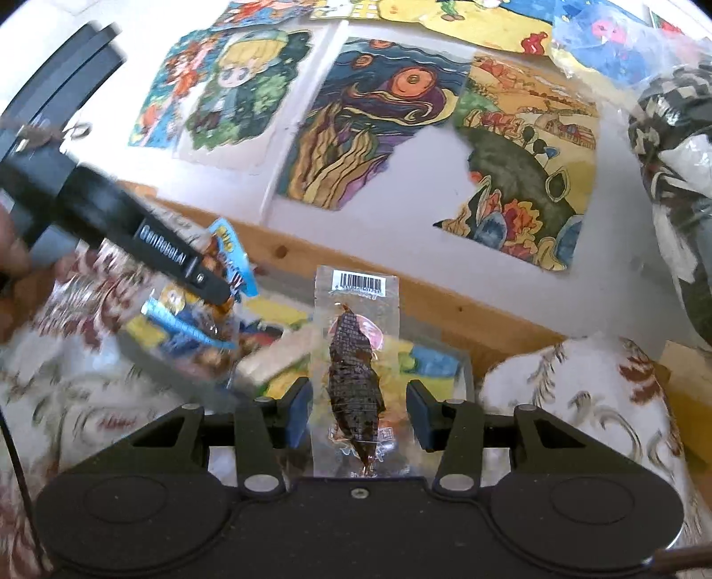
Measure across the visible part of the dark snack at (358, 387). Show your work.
Physical span ~ 2.2 cm
Edges: (328, 394), (378, 383)
Span in the image = sqrt((378 - 328)**2 + (394 - 383)**2) = 51 px
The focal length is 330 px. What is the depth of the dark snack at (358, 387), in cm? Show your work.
Distance from the camera = focal length * physical span / span in the image = 330 * 2.2 / 51 = 14.2 cm
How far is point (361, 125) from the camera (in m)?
0.53
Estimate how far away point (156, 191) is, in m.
0.61
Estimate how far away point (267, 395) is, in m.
0.27
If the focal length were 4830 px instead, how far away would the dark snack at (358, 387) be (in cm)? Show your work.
Distance from the camera = focal length * physical span / span in the image = 4830 * 2.2 / 51 = 208.4 cm
